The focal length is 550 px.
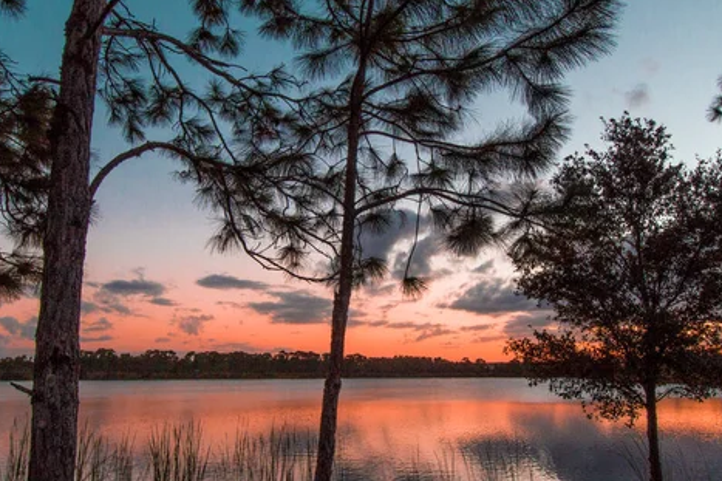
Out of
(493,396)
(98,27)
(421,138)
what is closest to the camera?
(98,27)

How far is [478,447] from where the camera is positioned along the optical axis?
21.1 m

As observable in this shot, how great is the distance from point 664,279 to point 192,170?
580cm

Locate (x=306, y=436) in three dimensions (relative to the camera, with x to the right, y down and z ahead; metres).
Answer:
(-2.23, 8.14, 22.54)

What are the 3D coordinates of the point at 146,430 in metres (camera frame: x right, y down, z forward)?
(-9.81, 8.71, 25.13)

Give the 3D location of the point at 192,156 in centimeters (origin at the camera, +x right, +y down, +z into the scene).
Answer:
(-137, -68, 455)

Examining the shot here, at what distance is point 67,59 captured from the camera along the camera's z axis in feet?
12.8

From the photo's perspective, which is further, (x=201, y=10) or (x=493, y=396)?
(x=493, y=396)

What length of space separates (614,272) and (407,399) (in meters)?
51.5

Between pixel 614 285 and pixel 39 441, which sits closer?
pixel 39 441

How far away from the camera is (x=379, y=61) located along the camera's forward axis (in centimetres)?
563

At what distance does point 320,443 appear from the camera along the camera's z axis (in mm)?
4986

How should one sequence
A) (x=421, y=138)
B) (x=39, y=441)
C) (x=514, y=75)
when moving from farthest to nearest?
(x=421, y=138) → (x=514, y=75) → (x=39, y=441)

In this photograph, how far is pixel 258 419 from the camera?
31.1m

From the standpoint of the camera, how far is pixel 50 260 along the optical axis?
359cm

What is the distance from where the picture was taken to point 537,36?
4.43 meters

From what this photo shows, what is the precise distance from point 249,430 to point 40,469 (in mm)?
23180

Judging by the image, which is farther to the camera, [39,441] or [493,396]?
[493,396]

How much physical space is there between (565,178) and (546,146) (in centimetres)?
278

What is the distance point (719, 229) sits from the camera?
6592 millimetres

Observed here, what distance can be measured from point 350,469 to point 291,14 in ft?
45.6

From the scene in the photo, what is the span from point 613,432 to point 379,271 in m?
26.0

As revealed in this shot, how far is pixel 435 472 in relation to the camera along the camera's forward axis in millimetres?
15759
